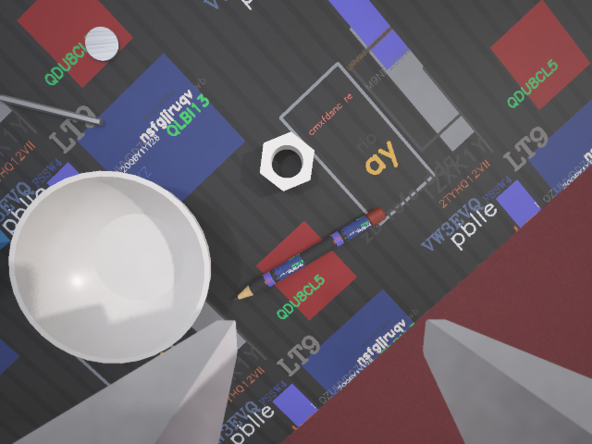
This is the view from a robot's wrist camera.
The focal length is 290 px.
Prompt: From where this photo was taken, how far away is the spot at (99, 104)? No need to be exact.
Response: ~192 millimeters

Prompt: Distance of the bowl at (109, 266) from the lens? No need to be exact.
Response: ~198 millimeters

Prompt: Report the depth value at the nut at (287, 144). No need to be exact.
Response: ~182 millimeters

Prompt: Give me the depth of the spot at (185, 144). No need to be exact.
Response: ~197 millimeters

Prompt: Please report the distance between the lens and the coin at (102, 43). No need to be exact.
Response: ~187 millimeters

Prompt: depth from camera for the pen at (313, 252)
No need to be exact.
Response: ~197 millimeters

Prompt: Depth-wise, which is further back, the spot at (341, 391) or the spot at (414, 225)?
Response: the spot at (341, 391)

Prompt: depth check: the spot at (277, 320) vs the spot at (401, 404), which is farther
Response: the spot at (401, 404)

